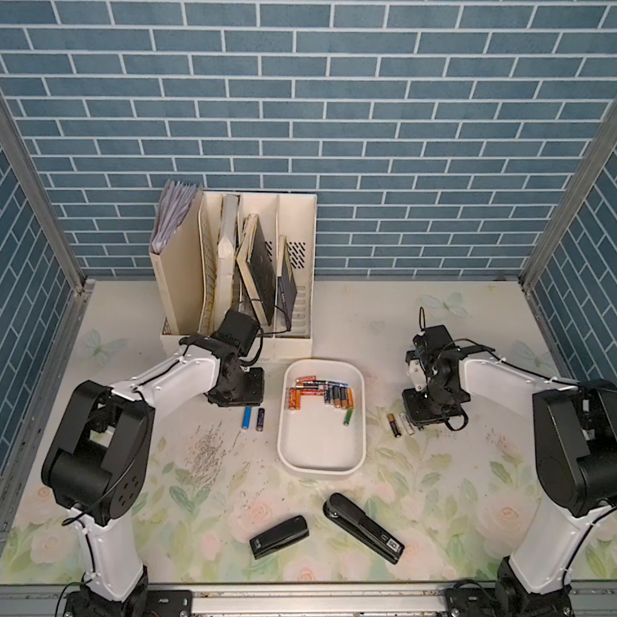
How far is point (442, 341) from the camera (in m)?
0.821
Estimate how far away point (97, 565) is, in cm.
58.3
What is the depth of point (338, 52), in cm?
84.7
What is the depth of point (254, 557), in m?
0.807
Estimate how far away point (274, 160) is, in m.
1.009
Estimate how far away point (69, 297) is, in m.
1.248
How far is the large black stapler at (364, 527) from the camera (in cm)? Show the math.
Edge pixels: (324, 499), (403, 555)
Physical size ≈ 15.8 cm
Size in pixels = √((403 − 324)² + (555 − 499)²) = 97 px
Focal length ≈ 470 px
Depth = focal length × physical size / size in pixels = 470 × 15.8 / 97 = 76.6 cm
